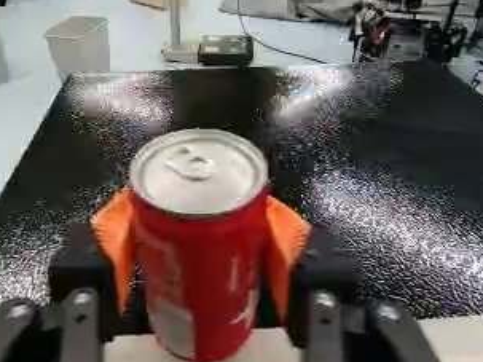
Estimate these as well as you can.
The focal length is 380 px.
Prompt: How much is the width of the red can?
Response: Approximately 2.1 inches

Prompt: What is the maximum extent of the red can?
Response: Approximately 4.4 inches

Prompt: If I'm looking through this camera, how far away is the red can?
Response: Approximately 6.0 inches

